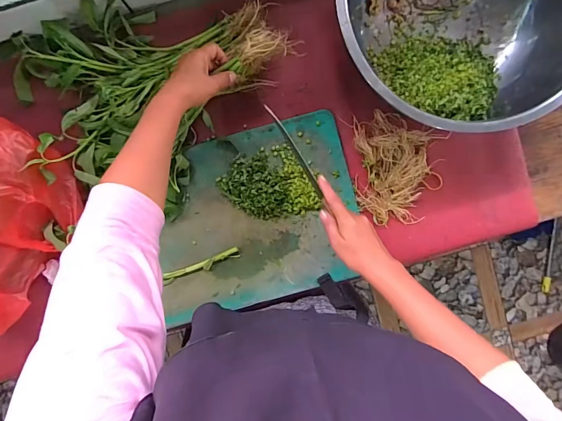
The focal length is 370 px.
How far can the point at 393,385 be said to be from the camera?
0.843ft

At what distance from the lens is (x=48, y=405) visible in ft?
0.704

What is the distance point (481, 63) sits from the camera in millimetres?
626

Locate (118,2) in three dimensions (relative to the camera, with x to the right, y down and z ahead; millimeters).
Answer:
(-266, -339, 590)

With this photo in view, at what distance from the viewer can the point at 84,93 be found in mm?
611

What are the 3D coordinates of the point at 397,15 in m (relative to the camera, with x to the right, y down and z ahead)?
(0.200, -0.336, 0.633)

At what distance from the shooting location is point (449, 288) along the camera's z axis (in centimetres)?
139.7

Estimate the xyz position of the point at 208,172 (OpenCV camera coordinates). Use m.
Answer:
(-0.125, -0.066, 0.627)

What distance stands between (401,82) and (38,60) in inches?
23.66

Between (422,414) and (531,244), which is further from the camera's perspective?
(531,244)

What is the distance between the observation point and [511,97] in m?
0.637

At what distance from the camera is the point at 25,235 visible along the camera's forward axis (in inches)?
21.21

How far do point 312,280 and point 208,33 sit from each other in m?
0.456

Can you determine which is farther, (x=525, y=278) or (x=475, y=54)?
(x=525, y=278)

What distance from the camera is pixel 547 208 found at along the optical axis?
67.0cm

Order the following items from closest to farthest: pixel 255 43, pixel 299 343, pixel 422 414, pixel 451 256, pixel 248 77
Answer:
pixel 422 414 → pixel 299 343 → pixel 255 43 → pixel 248 77 → pixel 451 256

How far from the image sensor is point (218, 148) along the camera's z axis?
2.041ft

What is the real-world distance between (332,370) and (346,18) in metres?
0.441

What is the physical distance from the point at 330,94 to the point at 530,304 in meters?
1.308

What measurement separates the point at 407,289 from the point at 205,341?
0.991 feet

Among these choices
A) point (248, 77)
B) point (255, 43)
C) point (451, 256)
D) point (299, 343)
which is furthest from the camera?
point (451, 256)

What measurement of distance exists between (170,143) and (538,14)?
1.956 ft

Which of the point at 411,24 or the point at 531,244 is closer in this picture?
the point at 411,24
